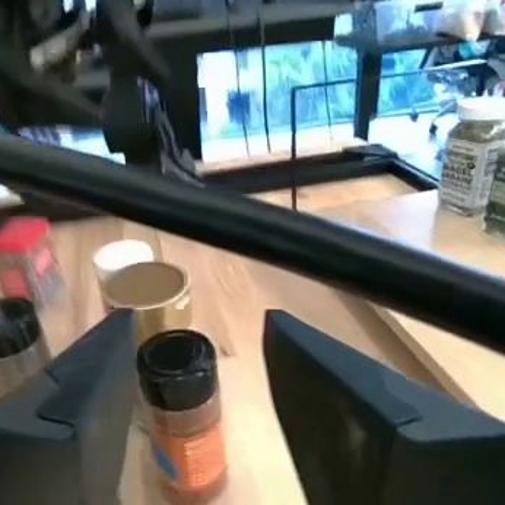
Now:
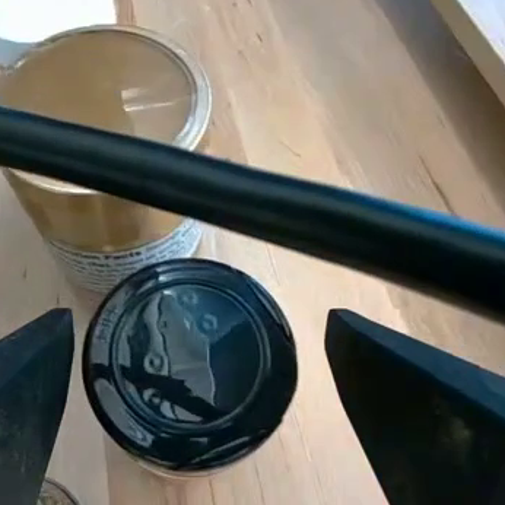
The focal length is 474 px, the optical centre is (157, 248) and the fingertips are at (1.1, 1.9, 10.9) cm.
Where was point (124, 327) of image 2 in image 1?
[152, 345]
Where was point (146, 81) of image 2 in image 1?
[162, 278]
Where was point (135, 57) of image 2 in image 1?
[159, 271]
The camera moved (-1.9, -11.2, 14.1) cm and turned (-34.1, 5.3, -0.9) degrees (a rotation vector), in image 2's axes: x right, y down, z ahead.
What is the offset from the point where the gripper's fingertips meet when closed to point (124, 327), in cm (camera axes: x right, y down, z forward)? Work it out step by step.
Match in image 1: (152, 345)
Lens distortion: small
With the camera's turn undone = (152, 345) rotated by (34.1, -5.3, 0.9) degrees = (106, 50)
Disparity in y = 50 − 327 = -277 px
Pixels from centre = 50 − 248 = -198 px
Depth = (focal length × move down − pixels from centre × move ahead) ÷ disparity = (474 × (-11.2) − (-198) × 14.1) ÷ (-277) = (-5308.8 − (-2791.8)) ÷ (-277) = -2517 ÷ (-277) = 9.1 cm
Right of the camera = (x − centre x) × depth ÷ focal length = (124 − 157) × 9.1 ÷ 474 = -0.6 cm
Down from the camera = (y − centre y) × depth ÷ focal length = (327 − 248) × 9.1 ÷ 474 = 1.5 cm
Offset = (right, down, depth) − fingertips = (-0.6, 1.5, 9.1) − (1.1, 1.9, 10.9) = (-1.7, -0.4, -1.8) cm
Between the fingers? yes
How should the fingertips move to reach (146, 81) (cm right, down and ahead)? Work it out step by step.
Match in image 1: (162, 278)
Lens distortion: small
With the camera's turn undone = (162, 278) rotated by (34.1, -5.3, 0.9) degrees = (116, -32)
Disparity in y = -32 − 81 = -113 px
Pixels from centre = -32 − 248 = -280 px
Depth = (focal length × move down − pixels from centre × move ahead) ÷ disparity = (474 × (-11.2) − (-280) × 14.1) ÷ (-113) = (-5308.8 − (-3948)) ÷ (-113) = -1360.8 ÷ (-113) = 12.0 cm
Right of the camera = (x − centre x) × depth ÷ focal length = (146 − 157) × 12.0 ÷ 474 = -0.3 cm
Down from the camera = (y − centre y) × depth ÷ focal length = (81 − 248) × 12.0 ÷ 474 = -4.2 cm
Offset = (right, down, depth) − fingertips = (-0.3, -4.2, 12.0) − (1.1, 1.9, 10.9) = (-1.4, -6.1, 1.1) cm
Between the fingers? no
